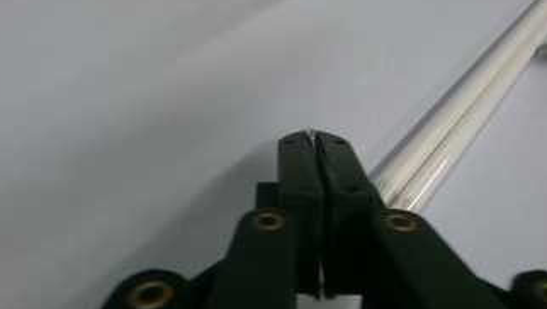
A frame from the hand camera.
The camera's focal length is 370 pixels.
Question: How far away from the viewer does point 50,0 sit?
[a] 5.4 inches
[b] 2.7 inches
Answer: [a] 5.4 inches

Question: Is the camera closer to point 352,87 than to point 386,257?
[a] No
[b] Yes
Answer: [a] No

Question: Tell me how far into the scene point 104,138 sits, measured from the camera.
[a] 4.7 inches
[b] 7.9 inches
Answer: [a] 4.7 inches

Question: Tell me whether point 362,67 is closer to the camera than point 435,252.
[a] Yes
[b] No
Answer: [b] No

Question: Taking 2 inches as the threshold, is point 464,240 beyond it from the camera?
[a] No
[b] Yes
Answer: [b] Yes

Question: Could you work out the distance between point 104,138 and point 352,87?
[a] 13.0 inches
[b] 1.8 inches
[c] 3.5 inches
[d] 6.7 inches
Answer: [c] 3.5 inches

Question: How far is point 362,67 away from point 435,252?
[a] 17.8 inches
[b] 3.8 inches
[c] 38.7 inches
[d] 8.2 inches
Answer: [b] 3.8 inches

